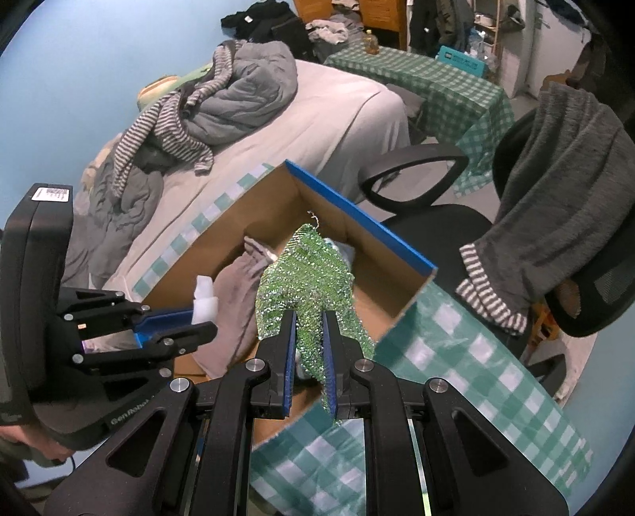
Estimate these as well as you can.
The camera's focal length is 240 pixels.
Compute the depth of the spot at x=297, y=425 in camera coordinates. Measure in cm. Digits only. 26.3
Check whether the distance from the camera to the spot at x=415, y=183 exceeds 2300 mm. No
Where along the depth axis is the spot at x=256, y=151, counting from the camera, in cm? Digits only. 85.2
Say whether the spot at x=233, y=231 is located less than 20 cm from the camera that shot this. No
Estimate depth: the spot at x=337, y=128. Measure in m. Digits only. 0.816
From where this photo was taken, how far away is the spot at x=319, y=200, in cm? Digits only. 30.1
